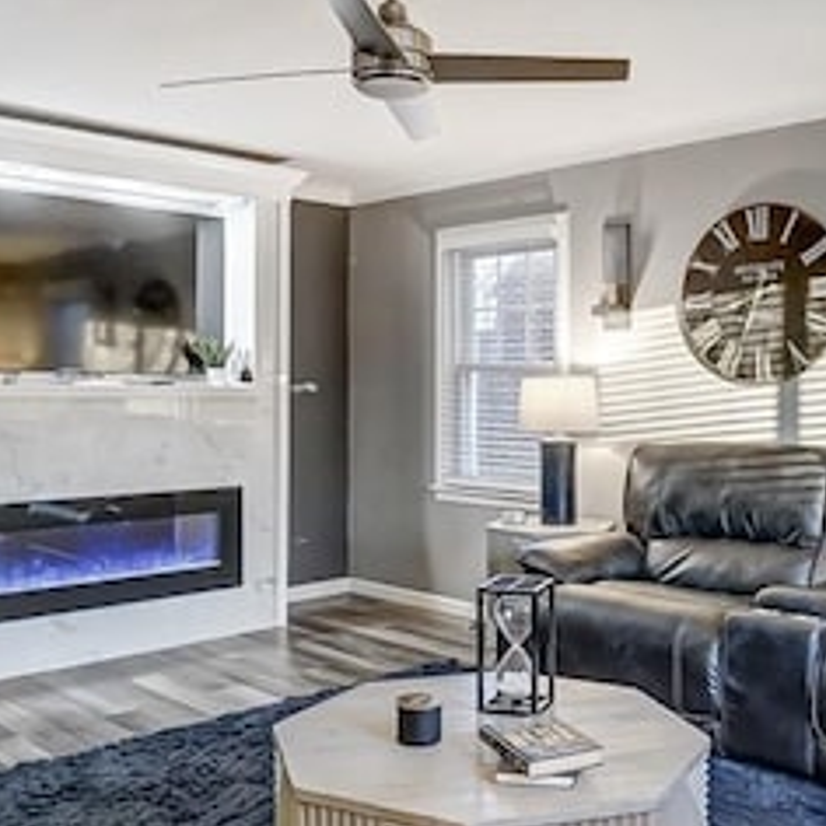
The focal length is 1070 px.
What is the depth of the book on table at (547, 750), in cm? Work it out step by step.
Opposite edges: (488, 748), (599, 743)
Real size ≈ 23.4 cm
Apparent size = √((599 − 488)² + (748 − 743)²) = 111 px
Depth = focal length × real size / apparent size = 1070 × 23.4 / 111 = 225.6 cm
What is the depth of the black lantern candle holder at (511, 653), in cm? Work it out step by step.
Opposite edges: (516, 574), (515, 716)
Real size ≈ 35.2 cm
Apparent size = √((516 − 515)² + (716 − 574)²) = 142 px
Depth = focal length × real size / apparent size = 1070 × 35.2 / 142 = 265.2 cm
